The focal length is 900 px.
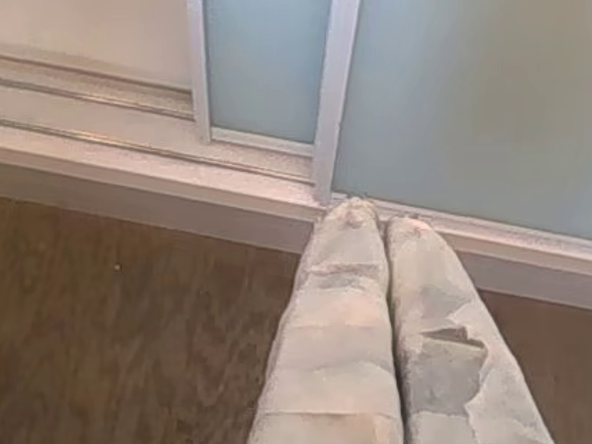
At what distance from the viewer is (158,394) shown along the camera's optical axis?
0.746 meters

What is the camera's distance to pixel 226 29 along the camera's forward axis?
659mm

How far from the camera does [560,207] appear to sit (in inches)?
27.85

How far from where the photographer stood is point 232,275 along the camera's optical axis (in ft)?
2.651

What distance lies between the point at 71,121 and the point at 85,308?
0.165m

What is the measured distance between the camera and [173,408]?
0.741m

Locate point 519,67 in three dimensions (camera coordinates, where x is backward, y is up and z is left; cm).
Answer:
(-58.6, 9.9, -14.5)

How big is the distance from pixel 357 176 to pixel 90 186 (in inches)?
9.61

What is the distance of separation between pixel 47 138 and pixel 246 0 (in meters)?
0.246

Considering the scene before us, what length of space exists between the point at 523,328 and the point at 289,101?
300 millimetres

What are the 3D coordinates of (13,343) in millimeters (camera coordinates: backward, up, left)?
(-758, -105, 244)

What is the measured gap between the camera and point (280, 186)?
0.773 metres

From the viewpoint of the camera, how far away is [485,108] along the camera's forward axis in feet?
2.051

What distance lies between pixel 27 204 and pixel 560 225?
0.477 m

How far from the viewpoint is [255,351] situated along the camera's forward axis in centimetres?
77.2

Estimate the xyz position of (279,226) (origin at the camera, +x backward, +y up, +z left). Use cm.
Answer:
(-79.2, -0.6, 1.5)

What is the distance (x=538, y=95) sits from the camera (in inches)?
23.83
